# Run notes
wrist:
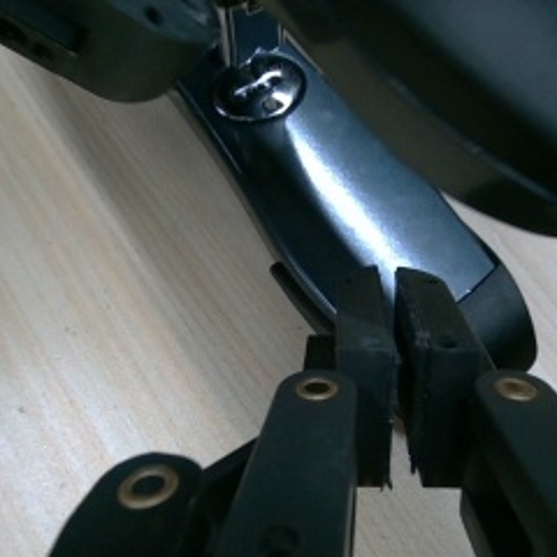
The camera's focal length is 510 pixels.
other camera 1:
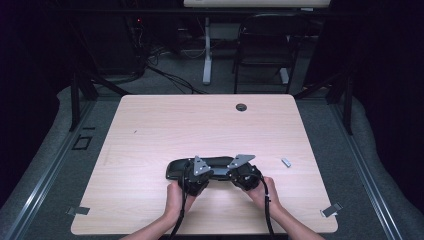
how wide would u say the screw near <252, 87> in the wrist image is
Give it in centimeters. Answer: Looks like 2.5 centimetres.
